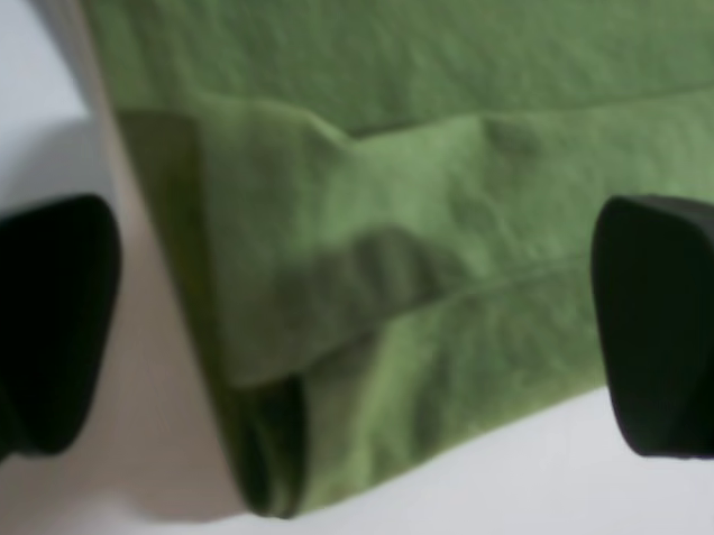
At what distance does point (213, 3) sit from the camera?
0.431 feet

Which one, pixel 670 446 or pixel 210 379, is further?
pixel 210 379

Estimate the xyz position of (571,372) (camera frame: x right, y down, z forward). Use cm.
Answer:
(5.9, 2.9, 16.5)

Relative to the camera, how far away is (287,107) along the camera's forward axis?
0.14 meters

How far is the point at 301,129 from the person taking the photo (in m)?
0.13

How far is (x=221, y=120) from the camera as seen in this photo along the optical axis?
12.9 centimetres

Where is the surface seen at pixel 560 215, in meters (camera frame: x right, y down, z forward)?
(0.055, -0.014, 0.163)

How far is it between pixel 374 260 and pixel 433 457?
50 mm

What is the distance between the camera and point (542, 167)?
16.2 cm

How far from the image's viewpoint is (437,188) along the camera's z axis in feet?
0.48

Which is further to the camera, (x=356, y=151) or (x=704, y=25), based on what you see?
(x=704, y=25)

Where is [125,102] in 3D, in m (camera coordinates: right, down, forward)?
(-0.047, -0.033, 0.124)

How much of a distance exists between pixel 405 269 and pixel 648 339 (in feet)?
0.21

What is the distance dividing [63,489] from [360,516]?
0.211ft

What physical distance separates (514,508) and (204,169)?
4.55 inches

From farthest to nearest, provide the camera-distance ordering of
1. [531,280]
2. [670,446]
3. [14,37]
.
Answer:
[531,280] → [14,37] → [670,446]

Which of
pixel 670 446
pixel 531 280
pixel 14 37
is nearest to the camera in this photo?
pixel 670 446

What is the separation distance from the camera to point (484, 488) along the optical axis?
0.16 meters

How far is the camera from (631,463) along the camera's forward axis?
17.5 centimetres

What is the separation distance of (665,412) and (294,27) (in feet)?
0.36

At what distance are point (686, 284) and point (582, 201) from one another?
0.325 ft

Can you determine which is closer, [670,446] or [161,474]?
[670,446]

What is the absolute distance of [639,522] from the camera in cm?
17.6
